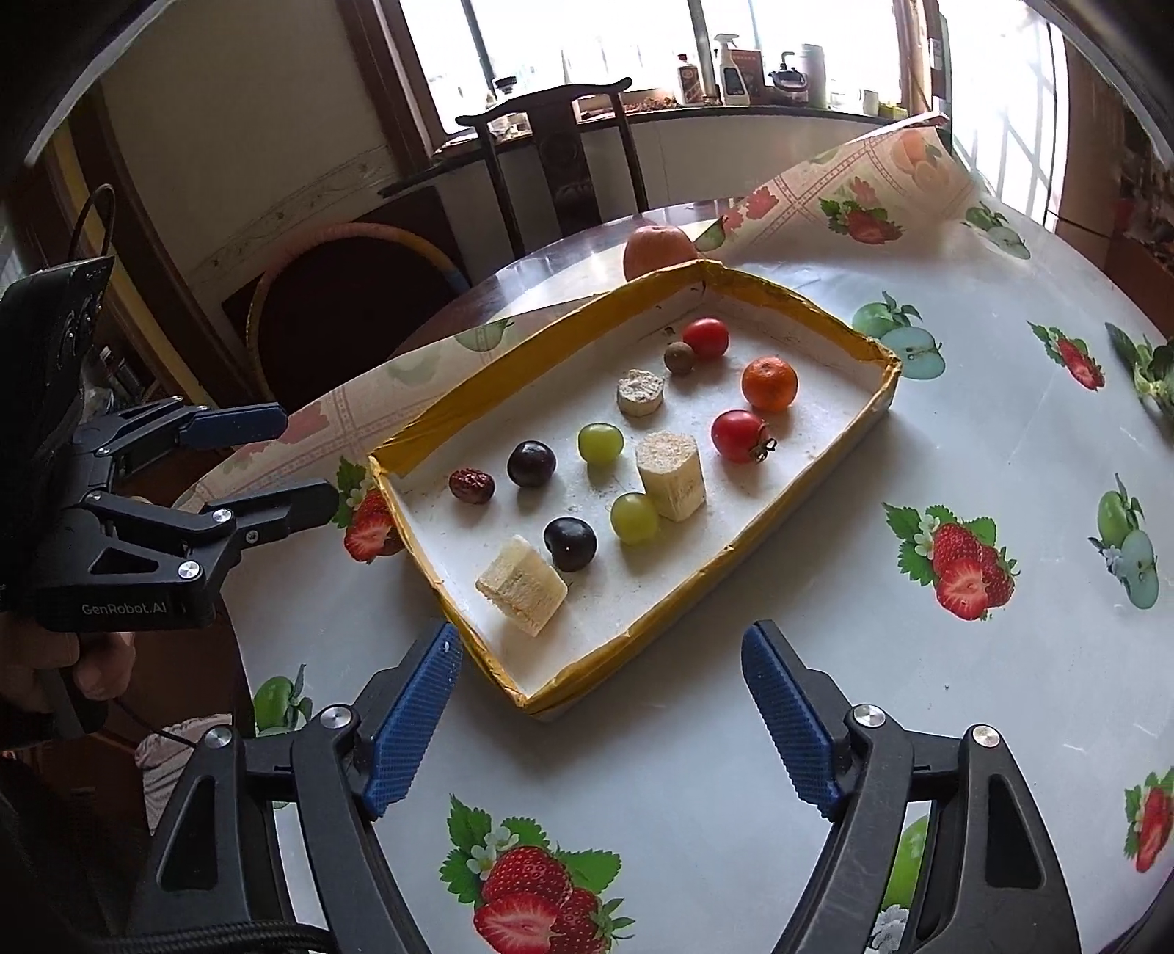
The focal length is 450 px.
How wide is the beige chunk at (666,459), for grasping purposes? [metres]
Roughly 0.030 metres.
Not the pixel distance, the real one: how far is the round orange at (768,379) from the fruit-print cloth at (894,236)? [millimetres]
I get 290 millimetres.
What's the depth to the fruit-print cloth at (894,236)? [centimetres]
I'd say 32.6 centimetres.
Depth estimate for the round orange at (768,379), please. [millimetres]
Close to 252 millimetres.
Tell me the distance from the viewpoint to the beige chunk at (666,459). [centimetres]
21.9 centimetres from the camera.
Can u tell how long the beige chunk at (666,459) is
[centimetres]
close to 4.6 centimetres
